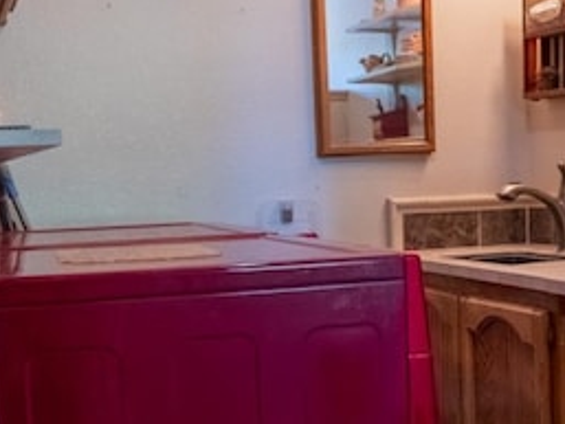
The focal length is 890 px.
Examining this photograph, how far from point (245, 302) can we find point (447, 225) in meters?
2.14

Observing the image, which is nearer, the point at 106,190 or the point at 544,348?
the point at 544,348

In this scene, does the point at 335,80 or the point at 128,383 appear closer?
the point at 128,383

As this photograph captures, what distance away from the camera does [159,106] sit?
2852 mm

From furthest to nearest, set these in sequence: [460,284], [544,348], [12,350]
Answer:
[460,284] → [544,348] → [12,350]

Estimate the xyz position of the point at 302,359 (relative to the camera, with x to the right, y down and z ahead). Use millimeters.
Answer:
(26, 189, 1122)

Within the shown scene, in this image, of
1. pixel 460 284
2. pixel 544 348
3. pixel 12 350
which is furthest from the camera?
pixel 460 284

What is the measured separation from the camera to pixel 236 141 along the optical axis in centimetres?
293

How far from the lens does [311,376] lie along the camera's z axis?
3.68 ft

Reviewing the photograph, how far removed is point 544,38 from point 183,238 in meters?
1.70

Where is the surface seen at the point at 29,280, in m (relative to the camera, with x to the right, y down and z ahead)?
(-0.30, 0.08, 1.05)

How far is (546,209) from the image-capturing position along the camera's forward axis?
3158 millimetres

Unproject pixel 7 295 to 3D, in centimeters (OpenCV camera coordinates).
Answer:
(-32, 10, 104)

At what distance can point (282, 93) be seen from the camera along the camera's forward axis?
9.78 feet

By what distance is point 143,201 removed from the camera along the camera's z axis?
9.28ft

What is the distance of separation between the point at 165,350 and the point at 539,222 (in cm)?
241

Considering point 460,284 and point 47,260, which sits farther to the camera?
point 460,284

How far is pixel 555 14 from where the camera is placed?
116 inches

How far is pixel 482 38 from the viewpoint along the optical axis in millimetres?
3190

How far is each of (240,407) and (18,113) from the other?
1.85 meters

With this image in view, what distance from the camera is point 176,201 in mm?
2864

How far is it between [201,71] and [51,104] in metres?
0.48

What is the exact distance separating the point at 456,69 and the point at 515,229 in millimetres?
624
